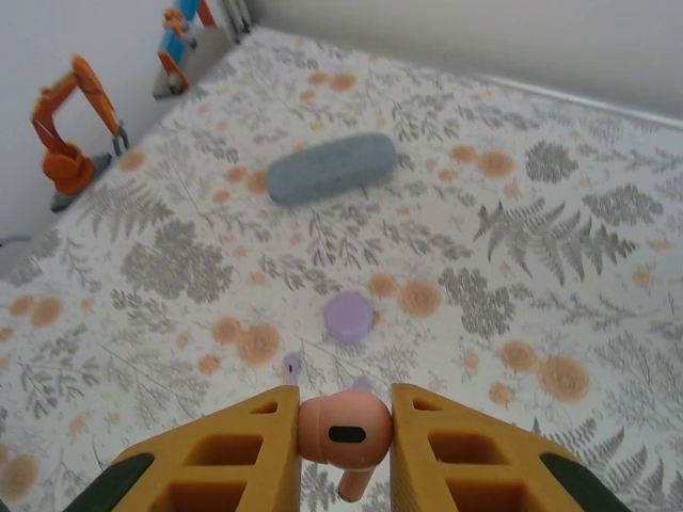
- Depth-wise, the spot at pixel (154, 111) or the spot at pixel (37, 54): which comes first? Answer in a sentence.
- Of the spot at pixel (154, 111) and the spot at pixel (37, 54), nearest the camera position is the spot at pixel (37, 54).
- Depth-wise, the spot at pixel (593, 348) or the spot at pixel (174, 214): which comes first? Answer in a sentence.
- Of the spot at pixel (593, 348) and the spot at pixel (174, 214), nearest the camera position is the spot at pixel (593, 348).
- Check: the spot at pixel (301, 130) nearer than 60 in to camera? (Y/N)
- Y
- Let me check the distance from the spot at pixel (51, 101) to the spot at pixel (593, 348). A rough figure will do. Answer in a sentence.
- A straight line from the spot at pixel (51, 101) to the spot at pixel (593, 348) would be 29 in long.
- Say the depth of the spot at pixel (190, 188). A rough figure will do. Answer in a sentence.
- Measured from the camera, the spot at pixel (190, 188) is 22 in away.
